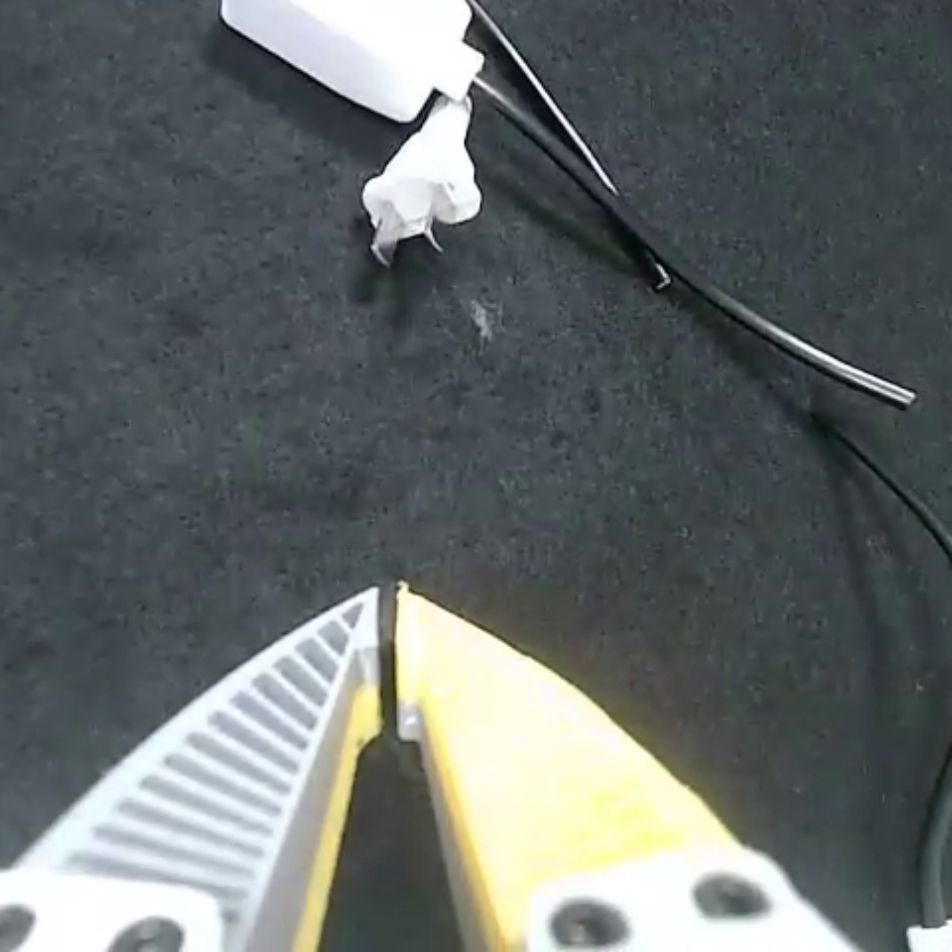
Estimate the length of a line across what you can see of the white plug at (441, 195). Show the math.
Real size: about 2.1 cm
Endpoints: (395, 156), (469, 219)
Apparent size = sqrt((469 - 395)^2 + (219 - 156)^2) = 97 px
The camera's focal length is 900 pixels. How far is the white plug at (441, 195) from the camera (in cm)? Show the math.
Distance = focal length * real size / apparent size = 900 * 2.1 / 97 = 19.5 cm
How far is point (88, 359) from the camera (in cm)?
16.6
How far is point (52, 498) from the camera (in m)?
0.156
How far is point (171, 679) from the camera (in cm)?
15.3
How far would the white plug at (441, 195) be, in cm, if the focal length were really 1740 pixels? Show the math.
Distance = focal length * real size / apparent size = 1740 * 2.1 / 97 = 37.7 cm
